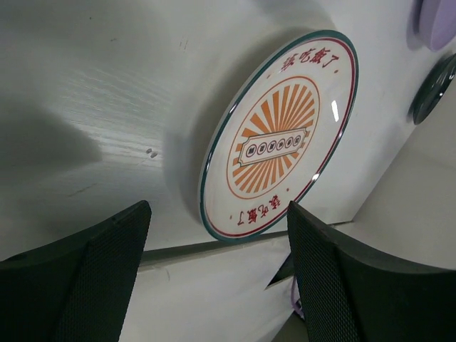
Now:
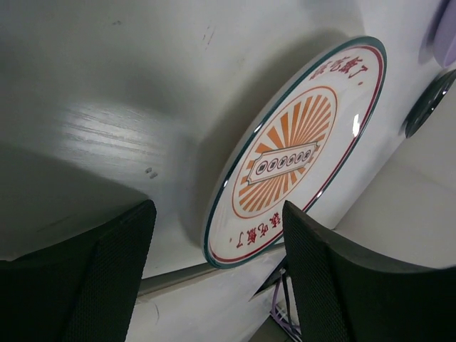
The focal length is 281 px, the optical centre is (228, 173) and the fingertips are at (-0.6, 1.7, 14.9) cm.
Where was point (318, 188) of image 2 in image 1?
[314, 171]
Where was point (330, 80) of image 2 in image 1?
[304, 70]
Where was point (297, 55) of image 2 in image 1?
[264, 51]
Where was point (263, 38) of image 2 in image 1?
[232, 41]
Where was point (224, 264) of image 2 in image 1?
[227, 238]
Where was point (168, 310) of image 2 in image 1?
[180, 280]
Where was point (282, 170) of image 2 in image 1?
[273, 154]
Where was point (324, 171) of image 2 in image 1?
[318, 155]
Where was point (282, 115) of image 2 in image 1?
[262, 102]
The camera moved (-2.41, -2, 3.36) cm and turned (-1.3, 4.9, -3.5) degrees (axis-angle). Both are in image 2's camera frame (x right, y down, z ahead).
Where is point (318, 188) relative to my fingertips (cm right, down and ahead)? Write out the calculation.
Match in image 1: (314, 171)
Lens distortion: small
Corrected for the turn = (314, 171) rotated by (1.3, -4.9, 3.5) degrees = (289, 169)
Shift in x = 289 - 318 = -29 px
Pixels from centre = 289 - 228 = 61 px
Depth = (focal length * move right - pixels from centre * move ahead) / shift = (281 * (-2.41) - 61 * 3.36) / (-29) = (-677.21 - 204.96) / (-29) = -882.17 / (-29) = 30.4 cm
Right of the camera = (x - centre x) * depth / focal length = (318 - 228) * 30.4 / 281 = 9.7 cm
Down from the camera = (y - centre y) * depth / focal length = (188 - 173) * 30.4 / 281 = 1.6 cm
Offset = (right, down, depth) - fingertips = (9.7, 1.6, 30.4) - (-0.6, 1.7, 14.9) = (10.3, -0.1, 15.5) cm
If I closed now, would that point be between the fingertips? no
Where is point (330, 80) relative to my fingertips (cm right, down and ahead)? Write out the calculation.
Match in image 1: (304, 70)
Lens distortion: small
Corrected for the turn = (304, 70) rotated by (1.3, -4.9, 3.5) degrees = (285, 69)
Shift in x = 285 - 330 = -45 px
Pixels from centre = 285 - 228 = 57 px
Depth = (focal length * move right - pixels from centre * move ahead) / shift = (281 * (-2.41) - 57 * 3.36) / (-45) = (-677.21 - 191.52) / (-45) = -868.73 / (-45) = 19.3 cm
Right of the camera = (x - centre x) * depth / focal length = (330 - 228) * 19.3 / 281 = 7.0 cm
Down from the camera = (y - centre y) * depth / focal length = (80 - 173) * 19.3 / 281 = -6.4 cm
Offset = (right, down, depth) - fingertips = (7.0, -6.4, 19.3) - (-0.6, 1.7, 14.9) = (7.6, -8.1, 4.4) cm
If I closed now, would that point be between the fingertips? no
